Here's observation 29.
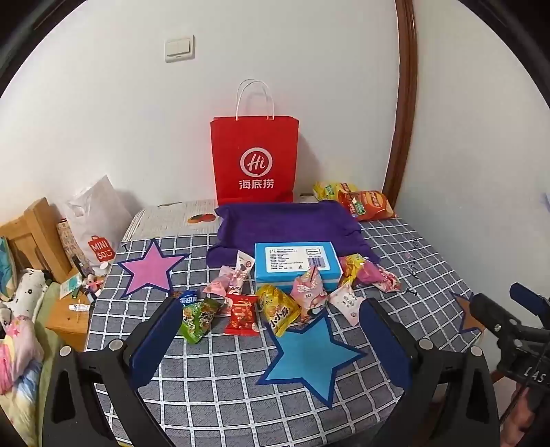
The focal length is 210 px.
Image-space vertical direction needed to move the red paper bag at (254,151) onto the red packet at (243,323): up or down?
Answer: Down
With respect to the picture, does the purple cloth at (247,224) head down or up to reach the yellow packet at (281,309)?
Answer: Down
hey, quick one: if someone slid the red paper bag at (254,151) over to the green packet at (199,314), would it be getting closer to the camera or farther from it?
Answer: Closer
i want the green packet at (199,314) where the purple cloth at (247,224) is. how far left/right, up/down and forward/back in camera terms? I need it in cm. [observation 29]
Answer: Right: 4.5 cm, up: 15.5 cm, forward: 27.1 cm
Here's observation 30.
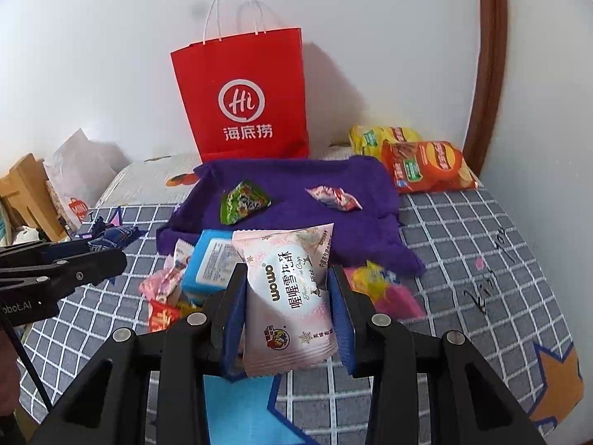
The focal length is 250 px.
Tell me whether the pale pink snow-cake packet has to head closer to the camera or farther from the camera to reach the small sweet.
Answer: Farther
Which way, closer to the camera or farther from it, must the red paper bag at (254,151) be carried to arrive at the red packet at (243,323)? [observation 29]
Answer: Closer
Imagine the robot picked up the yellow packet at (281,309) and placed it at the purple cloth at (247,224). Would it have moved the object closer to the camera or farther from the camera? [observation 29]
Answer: Farther
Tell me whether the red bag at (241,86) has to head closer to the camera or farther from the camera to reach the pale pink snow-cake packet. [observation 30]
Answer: Closer
